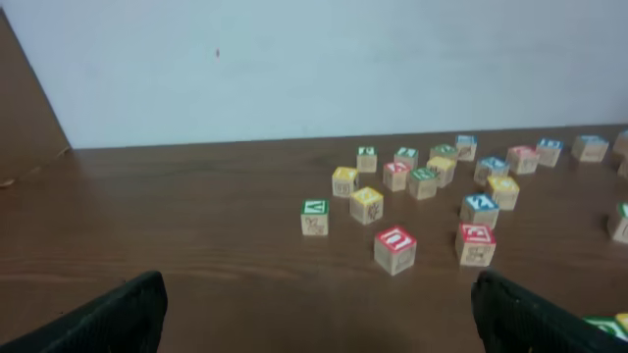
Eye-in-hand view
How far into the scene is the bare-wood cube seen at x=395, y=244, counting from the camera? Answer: Approx. 0.308m
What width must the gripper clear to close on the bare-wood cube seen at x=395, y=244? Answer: Approx. 0.045m
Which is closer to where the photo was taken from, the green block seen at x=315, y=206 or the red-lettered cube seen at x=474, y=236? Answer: The red-lettered cube
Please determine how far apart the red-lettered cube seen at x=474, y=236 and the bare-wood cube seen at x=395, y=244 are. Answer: Approx. 0.078m
